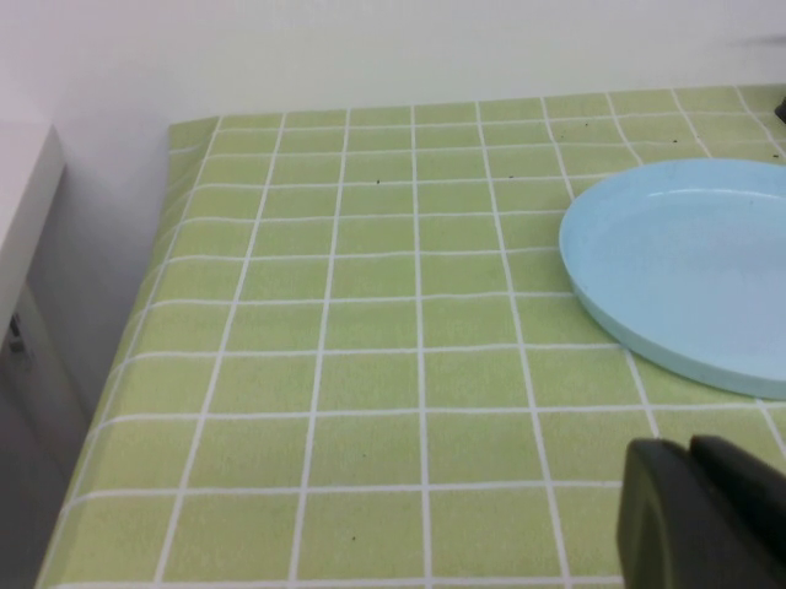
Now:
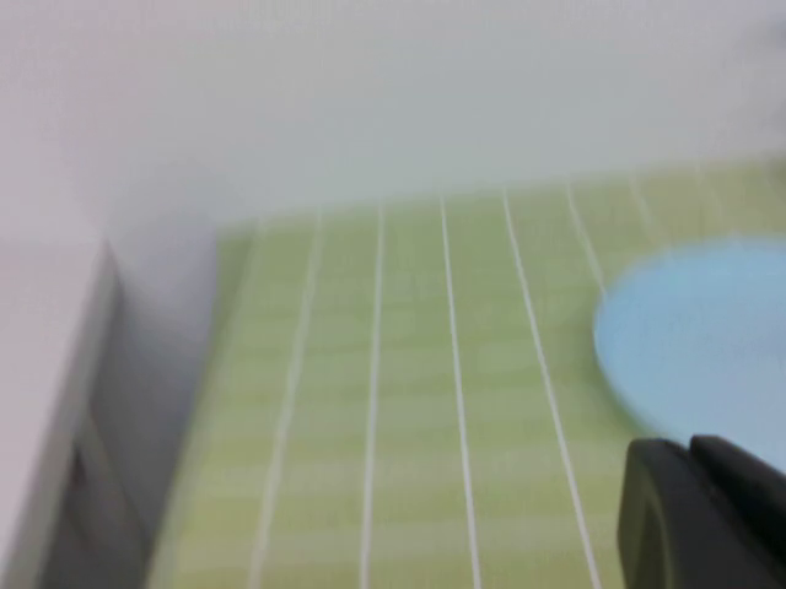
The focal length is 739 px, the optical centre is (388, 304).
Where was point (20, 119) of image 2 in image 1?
out of view
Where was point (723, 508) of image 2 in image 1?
on the gripper
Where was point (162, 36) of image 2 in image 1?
out of view
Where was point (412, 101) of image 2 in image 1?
out of view
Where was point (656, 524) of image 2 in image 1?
on the gripper
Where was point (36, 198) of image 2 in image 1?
out of view
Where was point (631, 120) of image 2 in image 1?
out of view
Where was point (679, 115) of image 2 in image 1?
out of view
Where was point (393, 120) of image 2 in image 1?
out of view
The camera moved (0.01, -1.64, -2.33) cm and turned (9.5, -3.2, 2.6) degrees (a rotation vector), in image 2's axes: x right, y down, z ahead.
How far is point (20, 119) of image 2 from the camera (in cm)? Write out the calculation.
Match in image 1: out of view, so can't triangulate
Depth ≈ 53.8 cm
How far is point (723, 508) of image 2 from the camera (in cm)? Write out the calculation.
Match in image 1: it moves with the camera, so can't triangulate
Depth ≈ 8.8 cm
